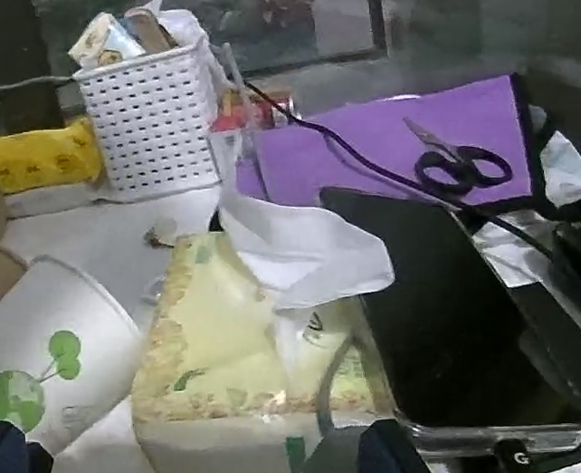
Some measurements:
- real distance the surface at (400, 145) to the surface at (109, 42): 9.7 inches
- range the surface at (176, 409) to the surface at (566, 433): 5.0 inches
- camera depth of the surface at (176, 409): 6.5 inches
